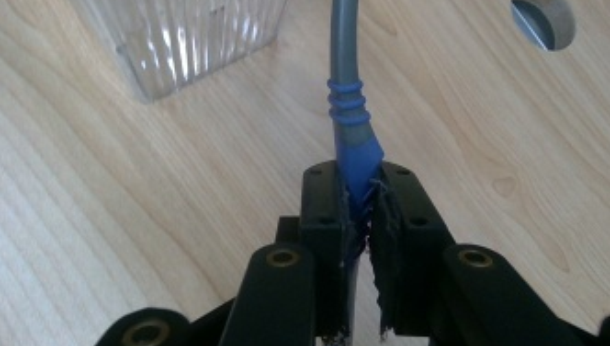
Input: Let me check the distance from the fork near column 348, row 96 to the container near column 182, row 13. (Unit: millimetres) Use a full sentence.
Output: The estimated distance from the container near column 182, row 13 to the fork near column 348, row 96 is 77 mm.
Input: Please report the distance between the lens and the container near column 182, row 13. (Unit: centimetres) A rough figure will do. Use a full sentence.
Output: From the lens, the container near column 182, row 13 is about 14 cm away.
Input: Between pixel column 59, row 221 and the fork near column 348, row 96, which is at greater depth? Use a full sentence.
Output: Given pixel column 59, row 221 and the fork near column 348, row 96, the farther one from the lens is pixel column 59, row 221.
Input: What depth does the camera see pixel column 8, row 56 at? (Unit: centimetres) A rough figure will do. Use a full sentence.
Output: Relative to the camera, pixel column 8, row 56 sits at a depth of 18 cm.
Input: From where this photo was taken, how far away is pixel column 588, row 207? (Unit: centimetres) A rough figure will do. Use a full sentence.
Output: Seen from the camera, pixel column 588, row 207 lies at a depth of 23 cm.
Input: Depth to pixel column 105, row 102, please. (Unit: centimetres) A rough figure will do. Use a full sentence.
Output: Along the camera's viewing axis, pixel column 105, row 102 is 18 cm out.
